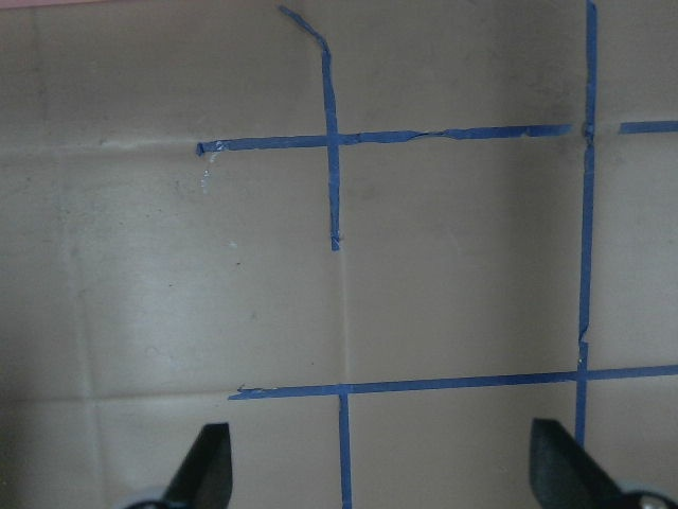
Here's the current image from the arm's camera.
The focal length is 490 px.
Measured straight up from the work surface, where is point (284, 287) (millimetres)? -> 0
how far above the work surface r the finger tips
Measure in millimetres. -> 310
